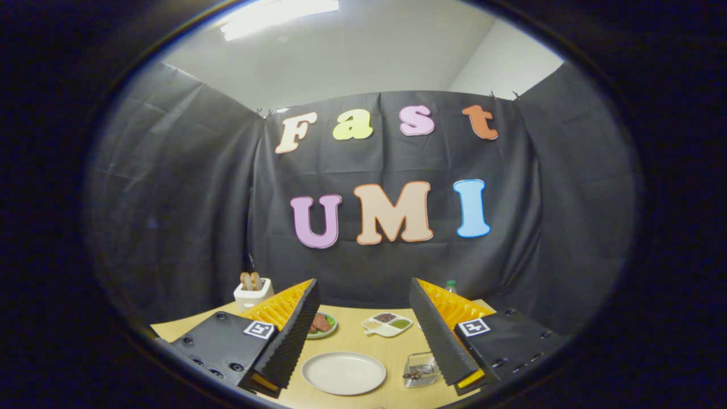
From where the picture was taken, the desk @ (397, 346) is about 43.4 cm away.
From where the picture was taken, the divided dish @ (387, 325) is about 57.6 cm away.
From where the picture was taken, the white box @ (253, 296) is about 48.2 cm away.
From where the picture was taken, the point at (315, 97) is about 148.3 cm away.
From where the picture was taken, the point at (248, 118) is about 103.1 cm away.
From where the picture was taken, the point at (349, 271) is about 88.9 cm away.
